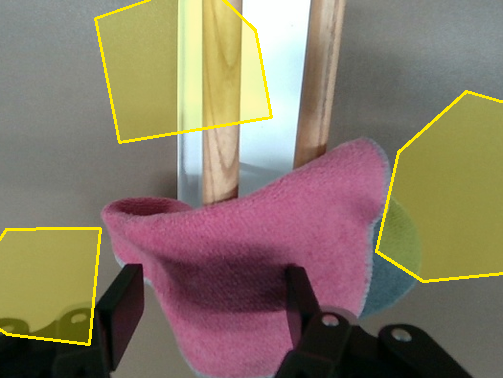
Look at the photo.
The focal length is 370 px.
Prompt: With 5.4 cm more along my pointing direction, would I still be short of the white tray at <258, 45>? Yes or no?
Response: yes

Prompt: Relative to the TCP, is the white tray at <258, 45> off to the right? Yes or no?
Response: yes

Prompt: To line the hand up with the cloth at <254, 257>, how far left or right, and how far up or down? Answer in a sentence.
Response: Move 1.7 cm right and 2.3 cm up.

